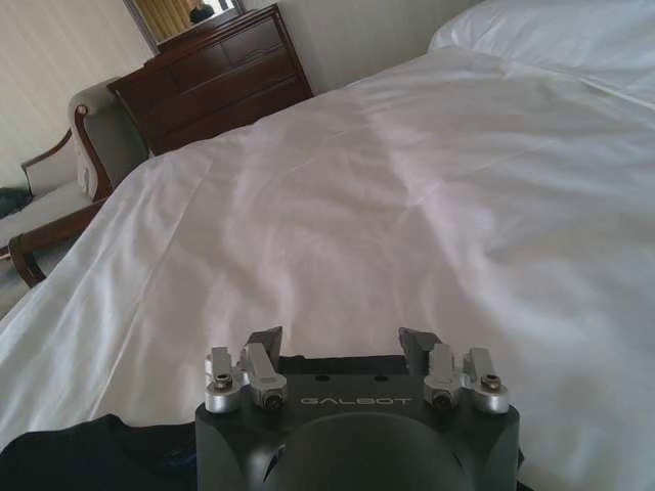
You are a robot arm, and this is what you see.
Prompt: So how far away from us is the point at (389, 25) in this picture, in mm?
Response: ~2834mm

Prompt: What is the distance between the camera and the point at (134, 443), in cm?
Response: ~33.1cm

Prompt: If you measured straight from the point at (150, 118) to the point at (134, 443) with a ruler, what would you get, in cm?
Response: ~265.7cm

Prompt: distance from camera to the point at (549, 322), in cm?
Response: ~29.2cm

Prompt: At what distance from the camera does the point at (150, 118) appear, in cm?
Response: ~259.1cm

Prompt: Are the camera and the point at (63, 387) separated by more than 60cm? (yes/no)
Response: no

